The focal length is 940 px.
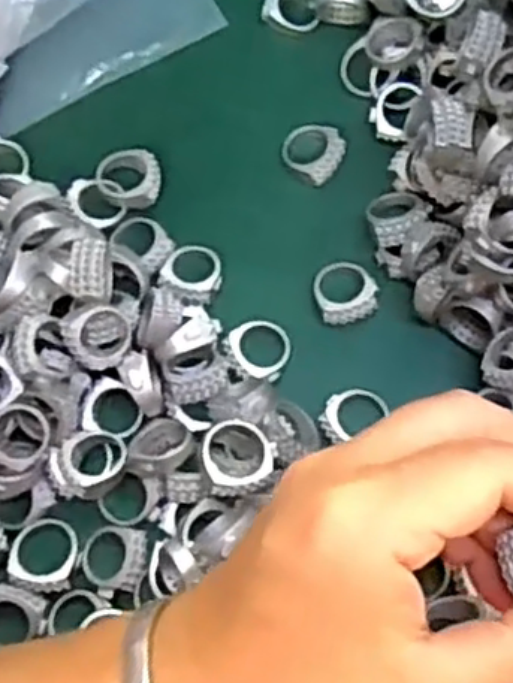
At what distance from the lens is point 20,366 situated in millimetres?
330

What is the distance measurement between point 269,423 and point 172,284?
0.221 feet

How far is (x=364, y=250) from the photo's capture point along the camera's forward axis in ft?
1.187

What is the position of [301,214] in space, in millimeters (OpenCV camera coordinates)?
(18, -51, 372)

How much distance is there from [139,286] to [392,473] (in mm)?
164

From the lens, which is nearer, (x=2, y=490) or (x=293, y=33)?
(x=2, y=490)

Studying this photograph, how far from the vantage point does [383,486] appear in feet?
0.717

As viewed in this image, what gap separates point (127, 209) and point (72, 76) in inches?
2.68

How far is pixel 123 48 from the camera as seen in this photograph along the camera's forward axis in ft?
1.291

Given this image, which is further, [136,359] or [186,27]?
[186,27]

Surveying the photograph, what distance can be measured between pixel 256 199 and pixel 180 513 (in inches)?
5.05

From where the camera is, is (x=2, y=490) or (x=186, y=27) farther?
(x=186, y=27)

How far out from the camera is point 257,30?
1.281 feet

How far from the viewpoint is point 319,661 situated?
21.9 cm

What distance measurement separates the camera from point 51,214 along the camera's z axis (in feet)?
1.181

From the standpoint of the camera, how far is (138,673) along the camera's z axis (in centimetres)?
23.6

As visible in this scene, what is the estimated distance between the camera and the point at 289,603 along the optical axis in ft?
0.716

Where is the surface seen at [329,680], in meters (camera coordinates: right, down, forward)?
(0.017, 0.079, 0.219)

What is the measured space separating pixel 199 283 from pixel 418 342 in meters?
0.085

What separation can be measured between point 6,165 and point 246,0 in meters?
0.120

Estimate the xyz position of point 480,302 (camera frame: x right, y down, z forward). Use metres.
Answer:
(0.081, -0.014, 0.329)
